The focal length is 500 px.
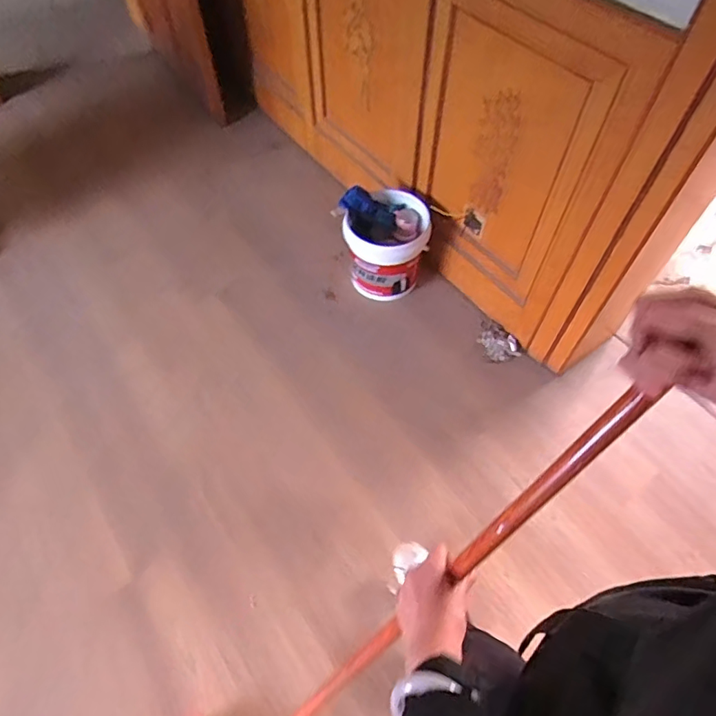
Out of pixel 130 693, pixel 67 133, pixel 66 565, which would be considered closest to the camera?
pixel 130 693

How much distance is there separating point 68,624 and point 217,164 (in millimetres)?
1657

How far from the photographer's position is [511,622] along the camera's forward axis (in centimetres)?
121.2

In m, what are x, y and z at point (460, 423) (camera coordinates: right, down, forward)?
(0.308, 0.194, 1.505)

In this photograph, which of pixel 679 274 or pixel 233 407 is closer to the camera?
pixel 233 407

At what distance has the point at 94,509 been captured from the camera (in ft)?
4.303

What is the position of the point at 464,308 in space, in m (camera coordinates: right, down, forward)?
(0.362, -0.170, 1.714)

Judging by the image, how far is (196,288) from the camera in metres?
1.743

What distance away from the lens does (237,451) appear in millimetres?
1399

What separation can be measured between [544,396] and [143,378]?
1.219 meters

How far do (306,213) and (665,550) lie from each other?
1560 millimetres

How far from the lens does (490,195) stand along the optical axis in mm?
1451

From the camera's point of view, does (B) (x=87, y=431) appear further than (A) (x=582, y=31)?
Yes

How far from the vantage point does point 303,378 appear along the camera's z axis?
5.177 ft

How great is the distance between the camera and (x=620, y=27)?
87.5cm

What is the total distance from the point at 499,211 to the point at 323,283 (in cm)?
63.6

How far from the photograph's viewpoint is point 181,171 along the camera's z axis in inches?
79.70

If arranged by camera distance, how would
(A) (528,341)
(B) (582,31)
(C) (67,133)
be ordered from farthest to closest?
(C) (67,133) > (A) (528,341) > (B) (582,31)

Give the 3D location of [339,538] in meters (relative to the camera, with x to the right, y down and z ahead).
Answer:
(-0.047, 0.463, 1.296)

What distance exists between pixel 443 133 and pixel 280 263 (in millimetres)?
697

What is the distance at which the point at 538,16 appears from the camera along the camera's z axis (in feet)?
3.270

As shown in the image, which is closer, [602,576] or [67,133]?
[602,576]

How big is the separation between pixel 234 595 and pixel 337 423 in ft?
1.710
